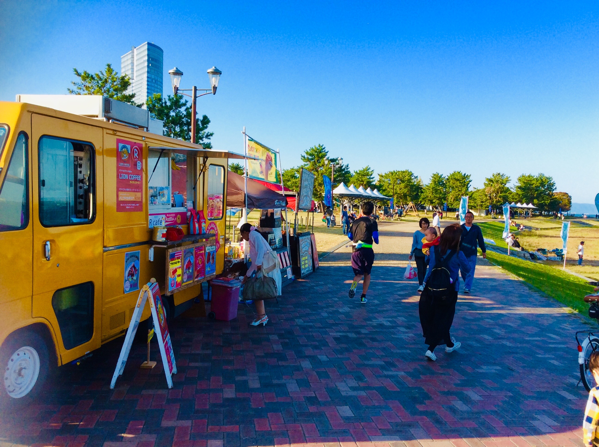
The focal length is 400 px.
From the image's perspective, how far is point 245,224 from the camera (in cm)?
612

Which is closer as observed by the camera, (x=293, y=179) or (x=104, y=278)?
(x=104, y=278)

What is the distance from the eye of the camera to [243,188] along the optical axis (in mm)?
8594

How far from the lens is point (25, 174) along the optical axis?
3311mm

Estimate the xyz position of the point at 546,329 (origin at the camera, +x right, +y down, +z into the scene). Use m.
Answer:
(4.13, 1.77, 6.70)

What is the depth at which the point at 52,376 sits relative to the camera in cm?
373

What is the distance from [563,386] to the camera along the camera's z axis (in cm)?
450

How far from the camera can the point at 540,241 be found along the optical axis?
38.0m

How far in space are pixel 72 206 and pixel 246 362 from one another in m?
2.62

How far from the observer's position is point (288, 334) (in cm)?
595

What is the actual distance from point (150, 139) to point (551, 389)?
5514 mm

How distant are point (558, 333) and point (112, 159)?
23.1 ft

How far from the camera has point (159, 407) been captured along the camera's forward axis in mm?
3719

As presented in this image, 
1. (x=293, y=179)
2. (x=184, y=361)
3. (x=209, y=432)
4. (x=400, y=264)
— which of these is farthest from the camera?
(x=293, y=179)

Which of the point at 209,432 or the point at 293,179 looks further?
the point at 293,179

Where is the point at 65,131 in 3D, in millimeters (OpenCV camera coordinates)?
(-2176, -859, 3723)

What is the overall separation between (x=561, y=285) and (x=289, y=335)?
10.4m

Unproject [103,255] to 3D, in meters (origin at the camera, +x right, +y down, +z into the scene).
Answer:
(-2.05, 0.34, 4.19)

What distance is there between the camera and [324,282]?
9.84 metres

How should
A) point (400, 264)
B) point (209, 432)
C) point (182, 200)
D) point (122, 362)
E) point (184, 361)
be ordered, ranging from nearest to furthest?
1. point (209, 432)
2. point (122, 362)
3. point (184, 361)
4. point (182, 200)
5. point (400, 264)

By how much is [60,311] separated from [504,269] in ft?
42.7

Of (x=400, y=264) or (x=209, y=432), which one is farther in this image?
(x=400, y=264)

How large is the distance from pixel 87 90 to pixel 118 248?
13.0 m
